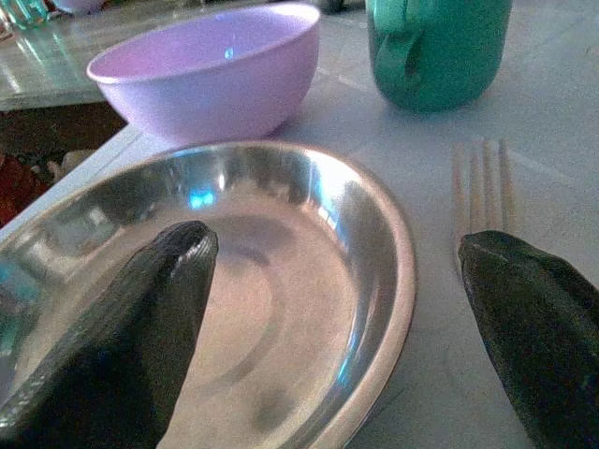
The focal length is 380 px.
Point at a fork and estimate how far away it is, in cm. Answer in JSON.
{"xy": [483, 189], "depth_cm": 17.0}
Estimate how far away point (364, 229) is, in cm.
13.5
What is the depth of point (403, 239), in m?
0.112
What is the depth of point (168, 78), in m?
0.175
